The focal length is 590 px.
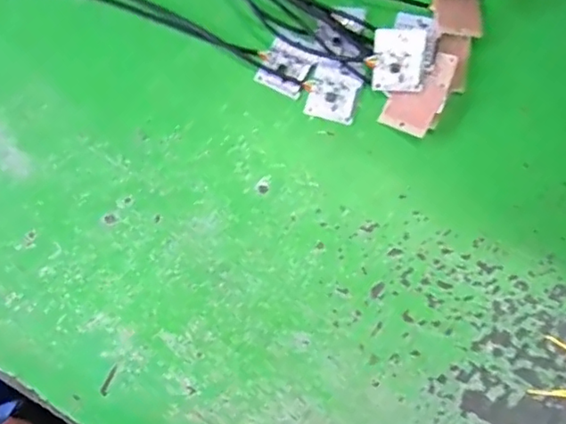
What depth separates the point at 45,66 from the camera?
1.034 feet

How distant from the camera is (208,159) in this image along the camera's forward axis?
0.307 metres

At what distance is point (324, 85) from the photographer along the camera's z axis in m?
0.312

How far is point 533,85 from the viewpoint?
12.28 inches

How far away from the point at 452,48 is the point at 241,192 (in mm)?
136

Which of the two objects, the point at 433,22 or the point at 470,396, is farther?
the point at 433,22

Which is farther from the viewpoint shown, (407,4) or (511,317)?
(407,4)

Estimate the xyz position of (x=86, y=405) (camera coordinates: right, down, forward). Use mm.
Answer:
(-93, 92, 286)

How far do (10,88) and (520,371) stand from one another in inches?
11.64

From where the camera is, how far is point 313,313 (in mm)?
290

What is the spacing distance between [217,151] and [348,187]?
70 mm

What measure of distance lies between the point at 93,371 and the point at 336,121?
173mm

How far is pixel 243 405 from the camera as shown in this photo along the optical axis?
0.284m

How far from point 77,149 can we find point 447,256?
195 millimetres

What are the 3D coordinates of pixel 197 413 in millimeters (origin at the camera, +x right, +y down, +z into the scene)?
(-41, 96, 284)

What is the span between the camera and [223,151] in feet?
1.007

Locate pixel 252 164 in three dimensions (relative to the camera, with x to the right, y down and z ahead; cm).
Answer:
(-1.5, -2.4, 30.5)

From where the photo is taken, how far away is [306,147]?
30.7 cm

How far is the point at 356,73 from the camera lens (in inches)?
12.31

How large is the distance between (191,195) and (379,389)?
13.3 cm
